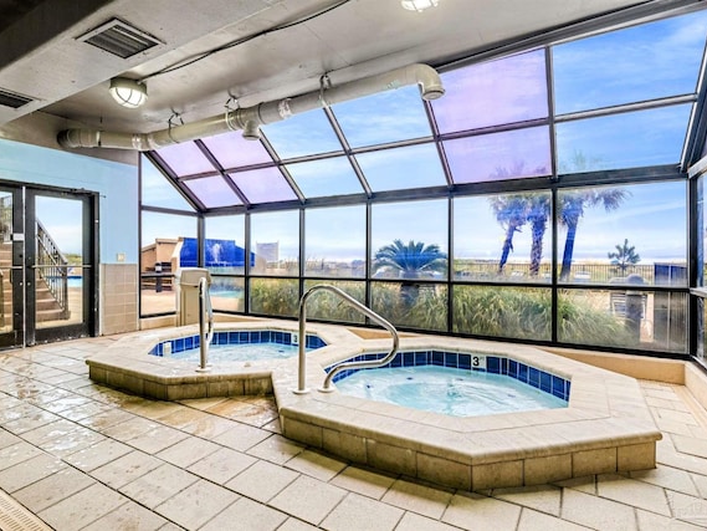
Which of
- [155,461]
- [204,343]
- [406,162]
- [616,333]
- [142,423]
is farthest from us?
[406,162]

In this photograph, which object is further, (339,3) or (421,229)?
(421,229)

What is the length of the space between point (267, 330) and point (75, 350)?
8.63 feet

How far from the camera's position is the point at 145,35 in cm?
282

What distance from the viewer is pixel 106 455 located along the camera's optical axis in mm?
2395

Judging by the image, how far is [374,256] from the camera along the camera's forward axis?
6.24 m

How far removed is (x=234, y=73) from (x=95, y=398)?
143 inches

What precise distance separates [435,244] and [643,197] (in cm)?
244

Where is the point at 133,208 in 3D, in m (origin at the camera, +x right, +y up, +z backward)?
(-3.82, 0.99, -6.56)

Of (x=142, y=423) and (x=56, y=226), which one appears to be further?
(x=56, y=226)

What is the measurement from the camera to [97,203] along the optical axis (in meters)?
6.05

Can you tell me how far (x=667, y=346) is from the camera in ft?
14.2

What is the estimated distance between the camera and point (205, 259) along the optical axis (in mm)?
8002

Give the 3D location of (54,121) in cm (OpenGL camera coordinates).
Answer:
(-441, 212, -552)

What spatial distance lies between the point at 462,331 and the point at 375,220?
7.08ft

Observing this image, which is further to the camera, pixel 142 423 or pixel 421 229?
pixel 421 229

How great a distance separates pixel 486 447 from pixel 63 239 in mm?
6451

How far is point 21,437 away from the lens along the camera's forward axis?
2621mm

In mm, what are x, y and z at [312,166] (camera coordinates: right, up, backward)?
(-653, 1563, -6071)

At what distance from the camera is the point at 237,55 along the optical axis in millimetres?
3910

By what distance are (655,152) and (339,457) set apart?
4.49 m

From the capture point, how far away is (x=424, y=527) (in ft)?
5.94

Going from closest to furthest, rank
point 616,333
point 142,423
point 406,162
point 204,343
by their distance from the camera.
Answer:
point 142,423 < point 204,343 < point 616,333 < point 406,162
